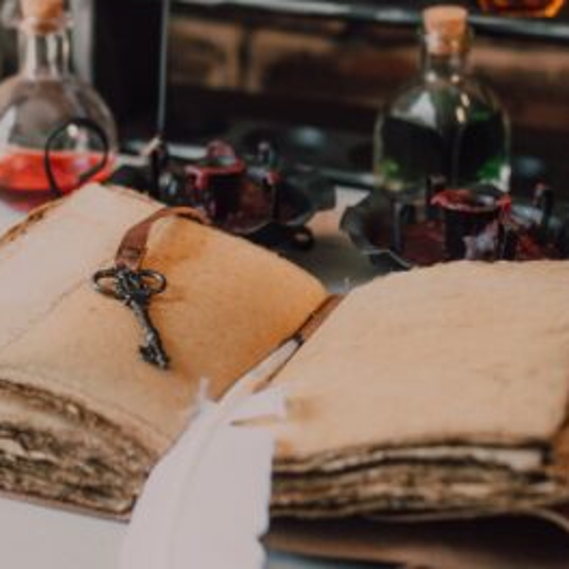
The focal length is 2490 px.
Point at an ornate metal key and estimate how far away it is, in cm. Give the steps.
Location: (141, 281)
Opposite edges: (143, 358), (149, 216)
Span in pixels = √((149 - 143)² + (358 - 216)²) = 142 px
Real span ≈ 6.0 cm
Distance from the camera = focal length × real span / span in pixels = 2490 × 6.0 / 142 = 105.2 cm
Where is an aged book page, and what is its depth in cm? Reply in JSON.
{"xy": [95, 332], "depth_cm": 100.5}
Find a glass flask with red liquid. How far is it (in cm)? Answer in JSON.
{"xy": [42, 115], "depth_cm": 126.1}
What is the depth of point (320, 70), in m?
1.581
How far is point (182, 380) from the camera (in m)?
0.994
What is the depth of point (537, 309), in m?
0.991
